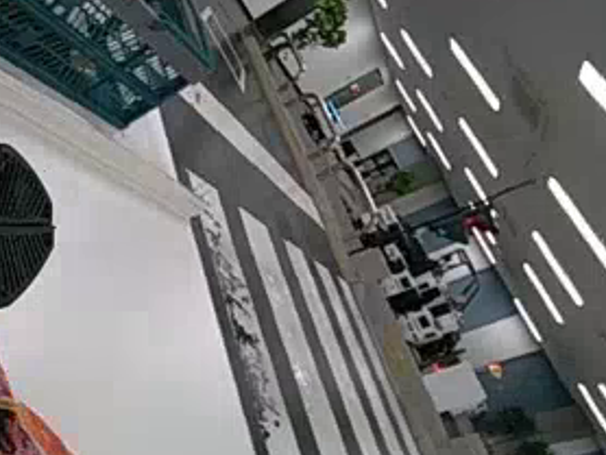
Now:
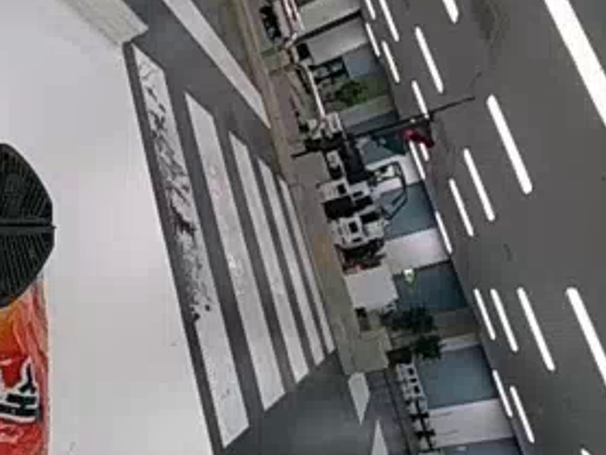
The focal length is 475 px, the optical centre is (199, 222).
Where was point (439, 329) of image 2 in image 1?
[544, 433]
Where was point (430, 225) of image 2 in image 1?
[510, 313]
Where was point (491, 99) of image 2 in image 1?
[552, 181]
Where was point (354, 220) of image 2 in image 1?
[423, 314]
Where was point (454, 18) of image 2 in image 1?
[496, 108]
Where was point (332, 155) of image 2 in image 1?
[390, 248]
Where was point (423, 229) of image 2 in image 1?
[503, 318]
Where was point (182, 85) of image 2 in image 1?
[235, 201]
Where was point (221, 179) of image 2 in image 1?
[280, 287]
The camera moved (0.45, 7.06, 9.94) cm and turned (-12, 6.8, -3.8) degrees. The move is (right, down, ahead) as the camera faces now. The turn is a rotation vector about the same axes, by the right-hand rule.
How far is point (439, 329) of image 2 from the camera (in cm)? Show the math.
In image 1: (544, 433)
Lens distortion: small
Corrected for the turn = (544, 433) rotated by (12, -6.8, 3.8) degrees = (436, 330)
Parallax in x = 436 - 439 = -3 px, too small to triangulate
Estimated depth ≈ 1376.1 cm
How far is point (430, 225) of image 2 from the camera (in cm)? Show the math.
In image 1: (510, 313)
Lens distortion: small
Corrected for the turn = (510, 313) rotated by (12, -6.8, 3.8) degrees = (427, 227)
Parallax in x = 427 - 430 = -3 px, too small to triangulate
Estimated depth ≈ 1448.8 cm
